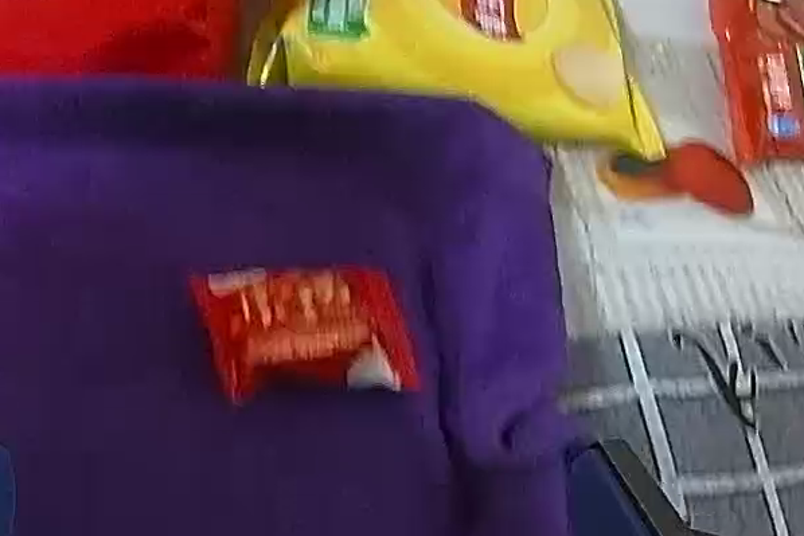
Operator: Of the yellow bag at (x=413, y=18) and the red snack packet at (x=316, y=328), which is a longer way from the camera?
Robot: yellow bag
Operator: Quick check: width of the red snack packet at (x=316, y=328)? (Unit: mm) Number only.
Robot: 39
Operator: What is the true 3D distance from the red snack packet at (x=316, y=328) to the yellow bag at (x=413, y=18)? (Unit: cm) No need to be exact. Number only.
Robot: 16
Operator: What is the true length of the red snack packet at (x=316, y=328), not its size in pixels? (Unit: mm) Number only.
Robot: 66
